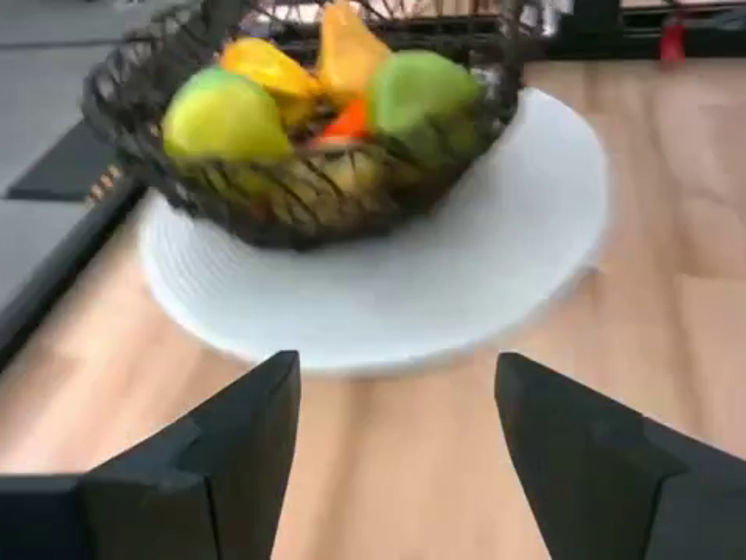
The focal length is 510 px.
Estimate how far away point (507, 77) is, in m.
0.301
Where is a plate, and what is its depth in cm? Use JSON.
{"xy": [378, 304], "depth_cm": 31.4}
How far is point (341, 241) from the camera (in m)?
0.348
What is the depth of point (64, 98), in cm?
257.1
